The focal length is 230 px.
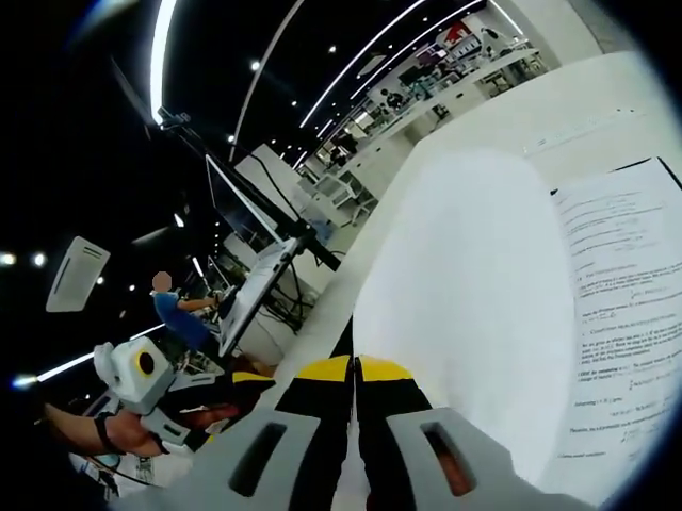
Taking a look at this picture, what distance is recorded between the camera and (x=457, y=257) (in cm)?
24.5

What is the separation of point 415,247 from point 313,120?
584.0 centimetres

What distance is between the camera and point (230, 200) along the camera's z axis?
1.360 feet

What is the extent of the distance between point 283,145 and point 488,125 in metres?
5.470

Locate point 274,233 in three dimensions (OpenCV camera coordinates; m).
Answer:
(-0.134, -0.048, 0.385)

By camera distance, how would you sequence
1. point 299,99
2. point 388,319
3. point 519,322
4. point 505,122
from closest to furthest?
point 519,322
point 388,319
point 505,122
point 299,99

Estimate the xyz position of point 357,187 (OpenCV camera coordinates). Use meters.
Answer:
(0.113, -1.032, 3.088)

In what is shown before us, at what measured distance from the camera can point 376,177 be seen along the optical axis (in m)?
2.603

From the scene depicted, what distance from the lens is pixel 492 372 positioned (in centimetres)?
12.4

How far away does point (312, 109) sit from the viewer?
14.989 ft

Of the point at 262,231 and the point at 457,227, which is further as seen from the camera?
the point at 262,231

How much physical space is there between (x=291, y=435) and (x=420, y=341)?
17.9 centimetres

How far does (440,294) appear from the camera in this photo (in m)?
0.228

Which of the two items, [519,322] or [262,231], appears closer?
[519,322]

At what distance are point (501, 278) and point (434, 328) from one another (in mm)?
81

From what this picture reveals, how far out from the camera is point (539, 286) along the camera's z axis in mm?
134

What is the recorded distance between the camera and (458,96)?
4.818ft
